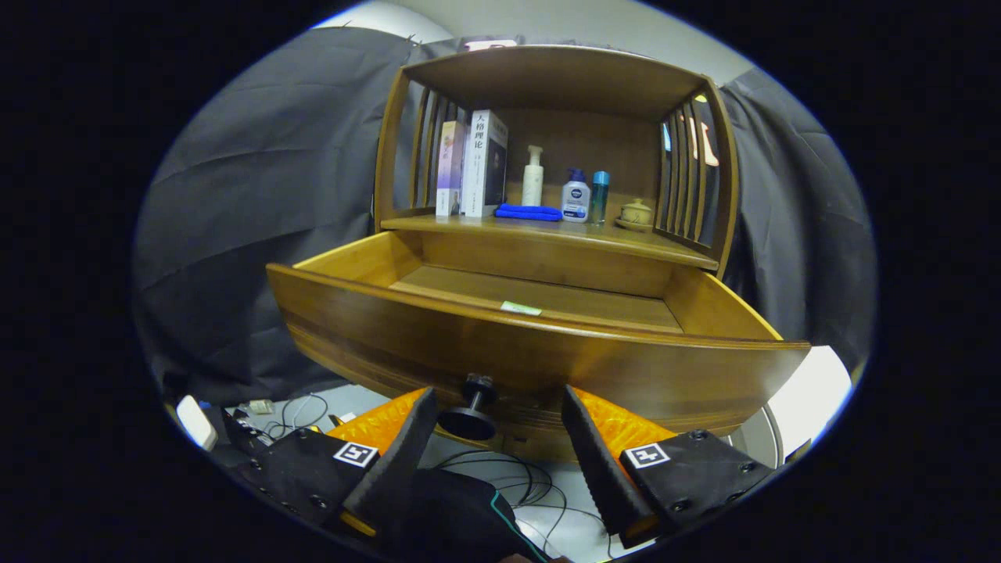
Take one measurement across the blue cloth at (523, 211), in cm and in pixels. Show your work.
Real size ≈ 13.2 cm
Edge pixels: (497, 209), (561, 215)
Size in the image = √((561 − 497)² + (215 − 209)²) = 64 px
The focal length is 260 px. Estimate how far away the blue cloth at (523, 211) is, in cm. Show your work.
Distance = focal length × real size / size in the image = 260 × 13.2 / 64 = 53.6 cm
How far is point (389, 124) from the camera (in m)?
0.321
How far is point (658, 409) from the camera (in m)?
0.135
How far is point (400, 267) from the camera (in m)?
0.443
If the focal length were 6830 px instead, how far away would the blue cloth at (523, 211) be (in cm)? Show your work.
Distance = focal length × real size / size in the image = 6830 × 13.2 / 64 = 1408.7 cm
